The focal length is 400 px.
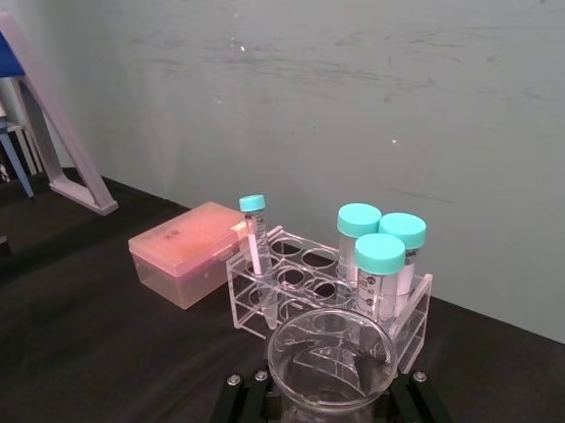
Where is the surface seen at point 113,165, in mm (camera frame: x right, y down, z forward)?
(-547, -151, 1307)

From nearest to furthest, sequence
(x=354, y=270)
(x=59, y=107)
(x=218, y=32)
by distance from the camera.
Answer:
(x=354, y=270) → (x=59, y=107) → (x=218, y=32)

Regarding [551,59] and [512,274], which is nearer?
[551,59]

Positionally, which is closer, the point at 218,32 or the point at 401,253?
the point at 401,253

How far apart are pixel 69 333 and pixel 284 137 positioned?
0.546 m

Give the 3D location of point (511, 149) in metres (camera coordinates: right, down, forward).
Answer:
(0.335, -0.090, 0.571)

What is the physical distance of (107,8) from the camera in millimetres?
996

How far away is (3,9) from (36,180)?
38.86 inches

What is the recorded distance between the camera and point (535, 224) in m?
0.592

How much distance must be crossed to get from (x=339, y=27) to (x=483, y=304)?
541mm

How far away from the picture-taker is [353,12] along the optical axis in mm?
626

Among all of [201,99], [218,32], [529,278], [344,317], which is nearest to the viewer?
[344,317]

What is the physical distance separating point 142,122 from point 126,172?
0.230m

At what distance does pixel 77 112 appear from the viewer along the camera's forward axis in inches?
51.14

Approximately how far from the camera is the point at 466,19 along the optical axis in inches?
21.10

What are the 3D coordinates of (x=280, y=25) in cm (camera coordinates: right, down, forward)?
(-0.4, -33.9, 71.8)

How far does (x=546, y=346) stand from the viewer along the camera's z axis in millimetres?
341

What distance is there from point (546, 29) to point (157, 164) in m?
0.959

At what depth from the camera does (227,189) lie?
100.3 centimetres

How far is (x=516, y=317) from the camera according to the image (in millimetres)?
674

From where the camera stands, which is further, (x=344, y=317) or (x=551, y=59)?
(x=551, y=59)

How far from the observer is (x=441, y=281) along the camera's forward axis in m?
0.736

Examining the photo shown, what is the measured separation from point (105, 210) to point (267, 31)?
433 millimetres
